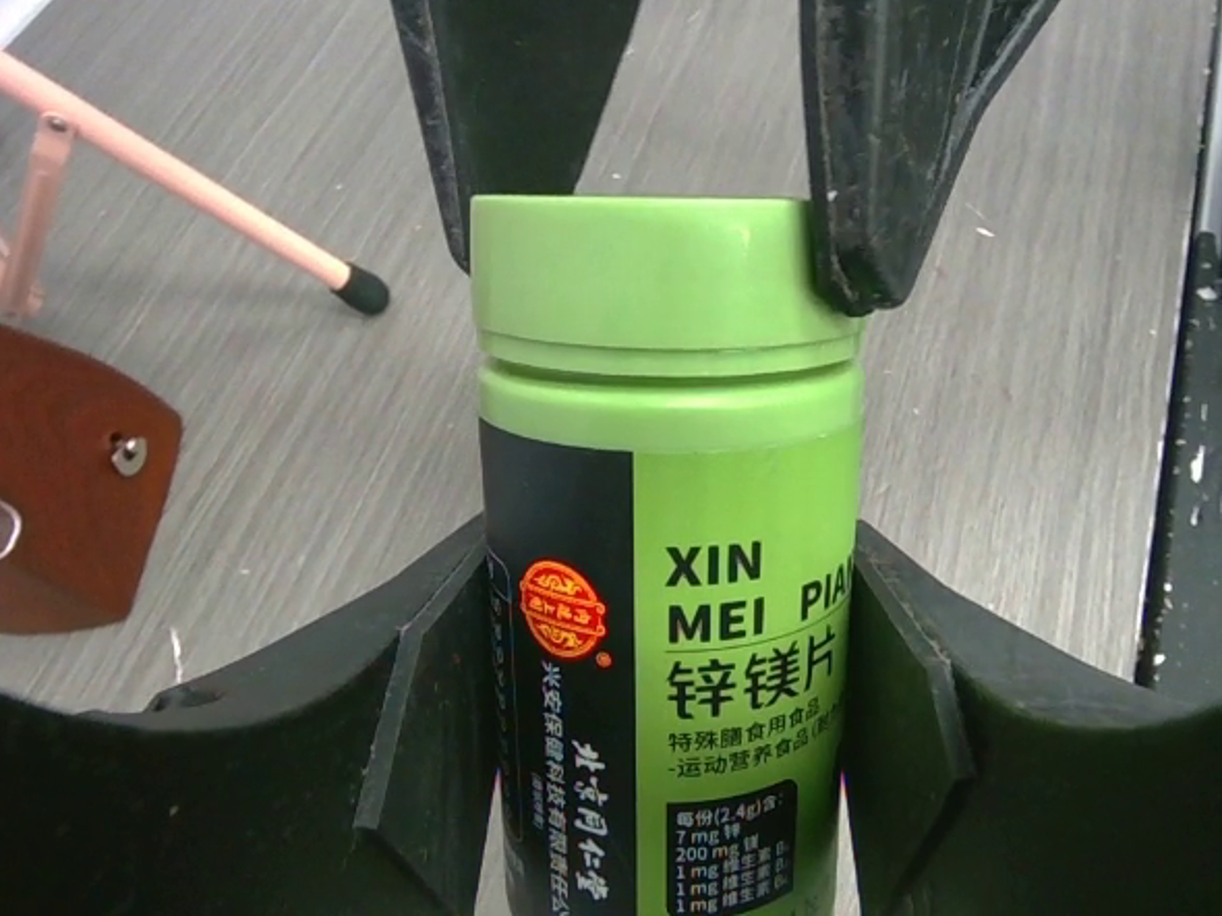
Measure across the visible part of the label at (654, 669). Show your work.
Actual size ≈ 4.4 cm
Edge pixels: (496, 669), (846, 669)
Size in the image = 846 − 496 = 350 px
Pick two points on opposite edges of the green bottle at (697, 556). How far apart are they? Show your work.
Actual size ≈ 4.4 cm
Edge pixels: (489, 556), (850, 556)
Size in the image = 850 − 489 = 361 px
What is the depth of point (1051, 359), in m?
0.418
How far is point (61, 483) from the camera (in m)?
0.351
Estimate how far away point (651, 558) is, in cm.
9.9
